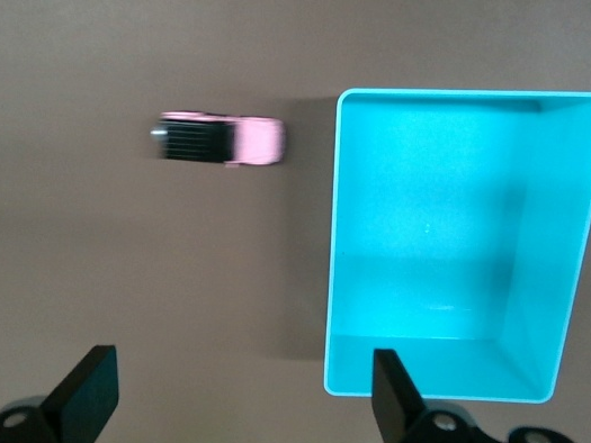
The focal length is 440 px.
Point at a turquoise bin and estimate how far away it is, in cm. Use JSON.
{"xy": [444, 372], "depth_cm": 47.5}
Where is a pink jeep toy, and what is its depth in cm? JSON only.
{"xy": [217, 139], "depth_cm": 44.4}
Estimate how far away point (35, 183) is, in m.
0.53
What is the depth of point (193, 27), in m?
0.47
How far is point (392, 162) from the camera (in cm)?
49.3
